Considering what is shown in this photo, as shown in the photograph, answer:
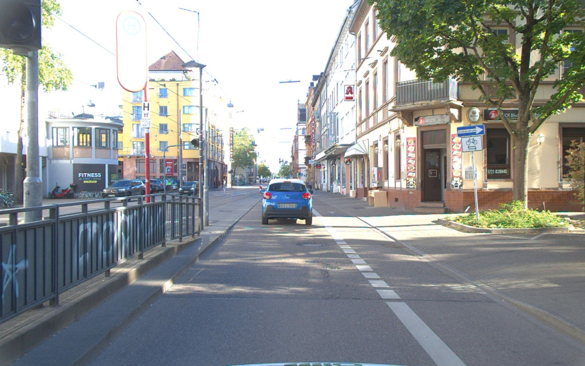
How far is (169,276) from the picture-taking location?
7315 millimetres

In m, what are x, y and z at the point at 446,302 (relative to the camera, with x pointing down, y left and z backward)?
(1.52, -1.94, -6.40)

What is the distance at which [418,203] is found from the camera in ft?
69.2

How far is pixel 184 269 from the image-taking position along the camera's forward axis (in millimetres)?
7950

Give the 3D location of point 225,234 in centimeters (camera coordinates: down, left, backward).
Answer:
(144, 201, -1379)

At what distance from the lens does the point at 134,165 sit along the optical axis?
79625 millimetres

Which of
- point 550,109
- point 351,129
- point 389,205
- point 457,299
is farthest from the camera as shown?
point 351,129

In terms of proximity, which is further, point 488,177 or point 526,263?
point 488,177

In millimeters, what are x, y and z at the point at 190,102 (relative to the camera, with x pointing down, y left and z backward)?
(-11975, 17271, -79512)

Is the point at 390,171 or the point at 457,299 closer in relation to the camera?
the point at 457,299

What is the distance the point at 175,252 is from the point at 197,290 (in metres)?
2.61

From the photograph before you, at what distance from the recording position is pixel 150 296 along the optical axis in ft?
19.8

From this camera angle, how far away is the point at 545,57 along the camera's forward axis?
47.1ft

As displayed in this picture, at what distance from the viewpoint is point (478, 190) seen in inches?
779

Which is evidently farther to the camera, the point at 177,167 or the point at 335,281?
the point at 177,167

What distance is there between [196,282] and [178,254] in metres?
2.28

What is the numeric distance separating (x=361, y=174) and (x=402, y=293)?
1130 inches

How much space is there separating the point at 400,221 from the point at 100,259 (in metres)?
13.0

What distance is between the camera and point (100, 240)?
19.5ft

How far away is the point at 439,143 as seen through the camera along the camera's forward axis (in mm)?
20645

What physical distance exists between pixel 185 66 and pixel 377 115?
15.9 metres

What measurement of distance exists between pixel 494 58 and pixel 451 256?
21.0 feet

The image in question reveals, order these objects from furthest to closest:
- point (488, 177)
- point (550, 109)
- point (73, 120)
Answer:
point (73, 120) > point (488, 177) > point (550, 109)
